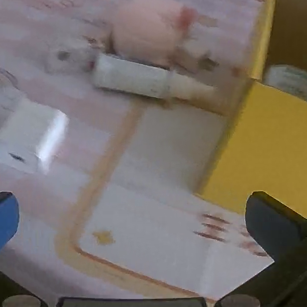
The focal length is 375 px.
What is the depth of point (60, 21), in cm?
45.4
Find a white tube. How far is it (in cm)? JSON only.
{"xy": [143, 77], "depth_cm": 34.9}
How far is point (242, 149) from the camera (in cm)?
24.2
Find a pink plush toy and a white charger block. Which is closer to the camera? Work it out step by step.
Pink plush toy: pixel (151, 30), depth ≈ 35.9 cm
White charger block: pixel (29, 136), depth ≈ 27.4 cm
Compare the depths: 27.4 < 35.9
Answer: white charger block
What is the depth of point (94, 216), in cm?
26.2
